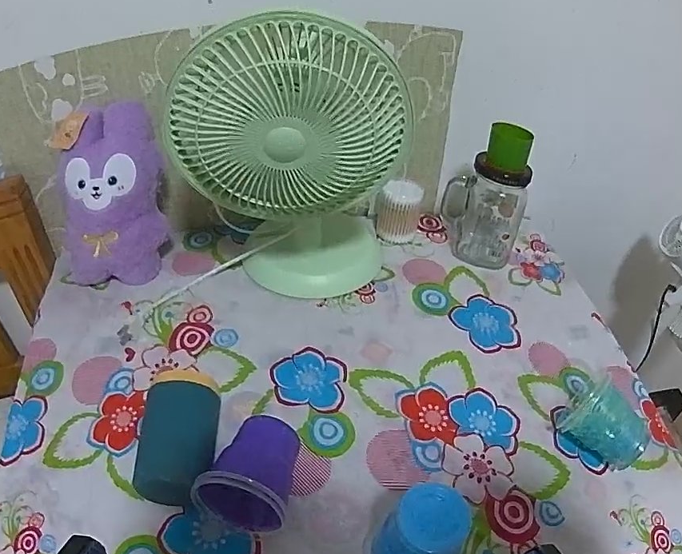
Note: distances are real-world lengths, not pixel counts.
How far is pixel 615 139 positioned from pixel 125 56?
723 mm

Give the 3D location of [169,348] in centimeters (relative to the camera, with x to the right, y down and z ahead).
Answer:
(-18.5, 7.3, 50.4)

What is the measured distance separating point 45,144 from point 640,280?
111.2cm

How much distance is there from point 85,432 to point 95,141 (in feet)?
1.10

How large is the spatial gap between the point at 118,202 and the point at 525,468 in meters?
0.52

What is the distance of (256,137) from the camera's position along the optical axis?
0.40 meters

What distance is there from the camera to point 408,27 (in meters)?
0.56

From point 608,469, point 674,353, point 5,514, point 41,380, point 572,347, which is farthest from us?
point 674,353

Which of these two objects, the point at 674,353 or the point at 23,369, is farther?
the point at 674,353

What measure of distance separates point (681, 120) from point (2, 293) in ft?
3.84

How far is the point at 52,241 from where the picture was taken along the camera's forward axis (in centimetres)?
63.0

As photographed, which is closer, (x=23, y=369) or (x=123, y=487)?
(x=123, y=487)

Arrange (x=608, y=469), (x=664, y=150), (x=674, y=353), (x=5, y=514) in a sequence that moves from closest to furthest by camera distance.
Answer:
(x=5, y=514) → (x=608, y=469) → (x=664, y=150) → (x=674, y=353)

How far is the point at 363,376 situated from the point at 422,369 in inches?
2.51

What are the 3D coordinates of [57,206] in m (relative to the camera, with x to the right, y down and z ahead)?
(-0.387, -0.119, 0.602)

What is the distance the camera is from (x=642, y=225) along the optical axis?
841 mm

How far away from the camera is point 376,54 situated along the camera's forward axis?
0.38 meters

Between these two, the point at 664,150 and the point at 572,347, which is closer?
the point at 572,347

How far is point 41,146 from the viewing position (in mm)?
544

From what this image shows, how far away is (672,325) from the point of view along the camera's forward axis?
0.77 m

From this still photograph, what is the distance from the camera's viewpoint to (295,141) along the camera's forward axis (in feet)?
1.32

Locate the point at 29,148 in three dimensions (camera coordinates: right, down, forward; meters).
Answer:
(-0.394, -0.194, 0.539)

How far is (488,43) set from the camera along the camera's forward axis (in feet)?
1.94
